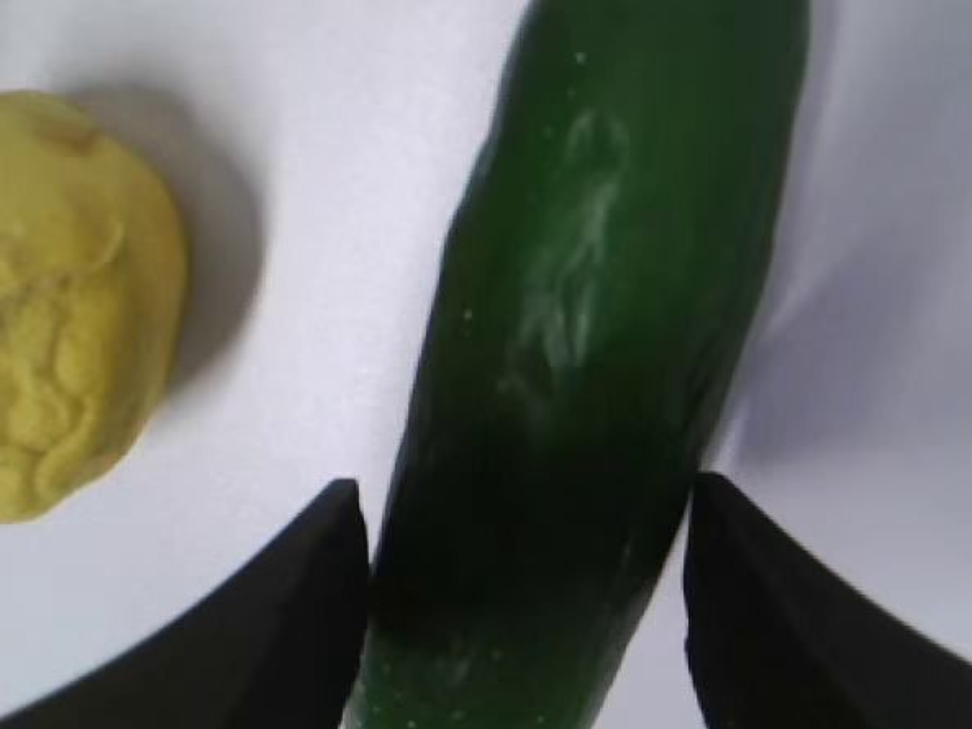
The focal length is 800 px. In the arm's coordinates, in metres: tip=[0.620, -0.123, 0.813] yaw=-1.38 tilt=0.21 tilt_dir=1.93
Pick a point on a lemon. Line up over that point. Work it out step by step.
Lemon: at (66, 310)
Spot straight below the gripper: (520, 531)
Gap right in the picture ≈ -0.063 m
Gap up in the picture ≈ 0.034 m
Picture right, in the arm's axes = (cos(yaw), sin(yaw)) = (cos(-1.38), sin(-1.38)) = (0.190, -0.982)
Picture up, in the arm's axes = (-sin(yaw), cos(yaw)) = (0.982, 0.190)
Move = gap right × picture right + gap up × picture up = -0.063 × (0.190, -0.982) + 0.034 × (0.982, 0.190) = (0.021, 0.068) m
New position = tip + move = (0.620, -0.123) + (0.021, 0.068) = (0.641, -0.055) m
Length of the move = √(0.021² + 0.068²) = 0.071 m
Already lined up (within 0.02 m)? 0.071 ≥ 0.02, so no
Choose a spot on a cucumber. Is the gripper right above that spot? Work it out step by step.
Cucumber: at (607, 359)
Spot straight below the gripper: (520, 531)
Gap right in the picture ≈ 0.012 m
Gap up in the picture ≈ 0.035 m
Picture right, in the arm's axes = (cos(yaw), sin(yaw)) = (cos(-1.38), sin(-1.38)) = (0.190, -0.982)
Picture up, in the arm's axes = (-sin(yaw), cos(yaw)) = (0.982, 0.190)
Move = gap right × picture right + gap up × picture up = 0.012 × (0.190, -0.982) + 0.035 × (0.982, 0.190) = (0.037, -0.005) m
New position = tip + move = (0.620, -0.123) + (0.037, -0.005) = (0.657, -0.128) m
Length of the move = √(0.037² + (-0.005)²) = 0.037 m
Lined up (within 0.02 m)? 0.037 ≥ 0.02, so no
